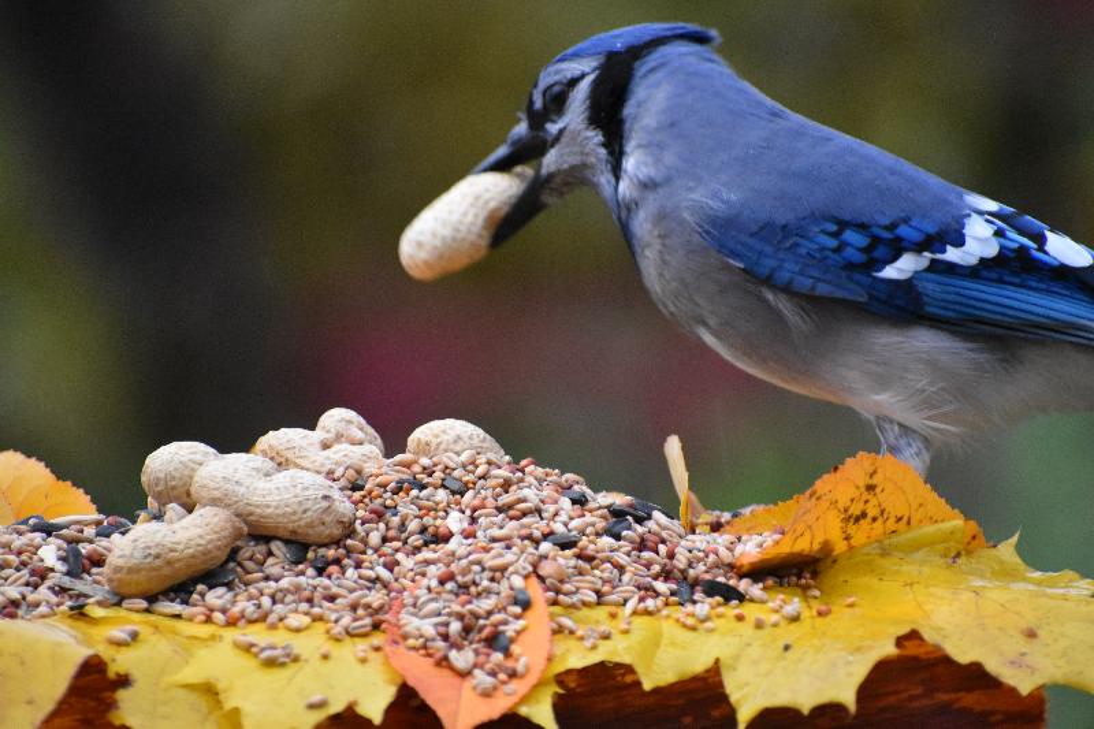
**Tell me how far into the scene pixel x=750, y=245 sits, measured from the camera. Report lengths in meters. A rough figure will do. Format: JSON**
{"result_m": 0.61}

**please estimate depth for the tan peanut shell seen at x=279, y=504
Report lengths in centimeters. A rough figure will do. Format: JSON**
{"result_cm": 51}

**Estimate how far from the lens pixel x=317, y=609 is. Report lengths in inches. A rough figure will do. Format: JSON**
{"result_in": 19}

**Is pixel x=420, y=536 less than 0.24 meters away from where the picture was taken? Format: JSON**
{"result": false}

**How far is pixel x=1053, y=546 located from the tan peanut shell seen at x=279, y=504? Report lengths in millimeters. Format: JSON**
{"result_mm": 348}

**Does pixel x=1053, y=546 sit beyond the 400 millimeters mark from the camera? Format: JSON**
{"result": true}

